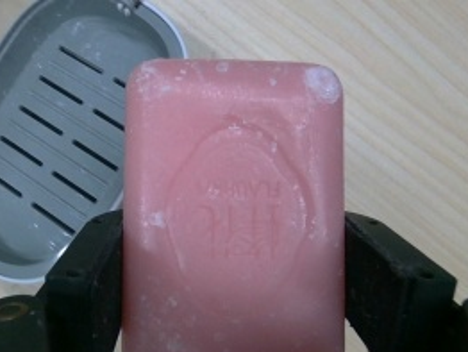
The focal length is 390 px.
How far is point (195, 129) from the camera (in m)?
0.08
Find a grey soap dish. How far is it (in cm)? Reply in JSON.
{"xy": [4, 159], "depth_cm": 17.9}
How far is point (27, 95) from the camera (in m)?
0.18
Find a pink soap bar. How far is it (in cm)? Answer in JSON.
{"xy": [233, 274], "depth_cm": 8.3}
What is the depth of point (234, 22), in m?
0.21
